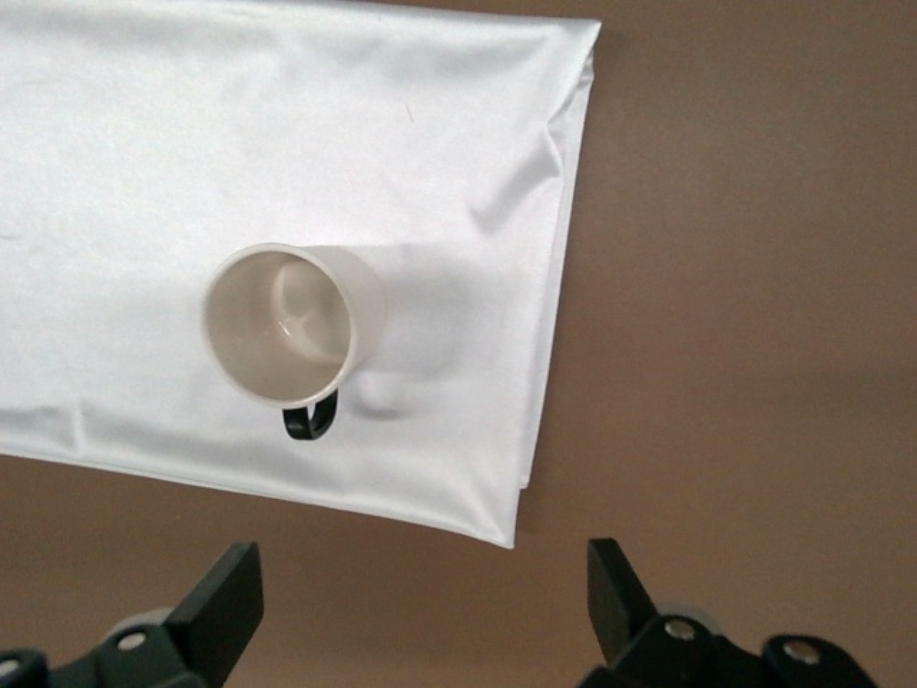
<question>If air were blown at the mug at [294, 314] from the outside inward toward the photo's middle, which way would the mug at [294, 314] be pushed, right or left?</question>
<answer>right</answer>
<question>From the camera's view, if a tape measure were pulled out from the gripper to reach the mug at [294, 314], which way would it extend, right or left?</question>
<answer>left</answer>
